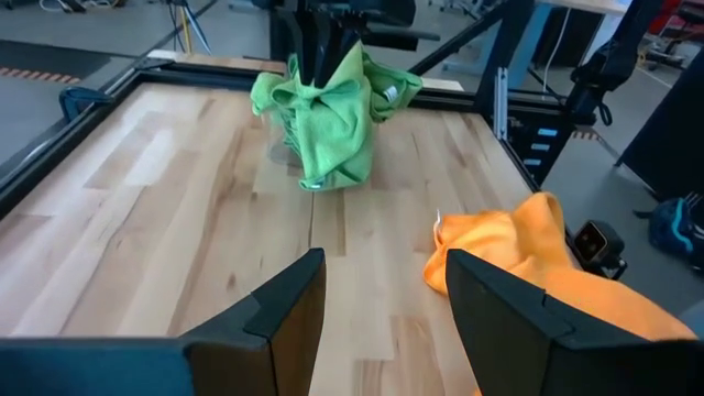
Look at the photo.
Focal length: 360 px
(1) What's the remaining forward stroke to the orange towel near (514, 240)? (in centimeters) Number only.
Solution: 28.0
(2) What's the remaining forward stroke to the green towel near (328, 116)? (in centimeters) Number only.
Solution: 36.9
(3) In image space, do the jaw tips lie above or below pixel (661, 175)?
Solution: below
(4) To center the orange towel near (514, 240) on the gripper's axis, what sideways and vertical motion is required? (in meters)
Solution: right by 0.175 / down by 0.129
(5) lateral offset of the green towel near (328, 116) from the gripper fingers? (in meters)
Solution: left by 0.046
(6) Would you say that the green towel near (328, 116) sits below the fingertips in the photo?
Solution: no
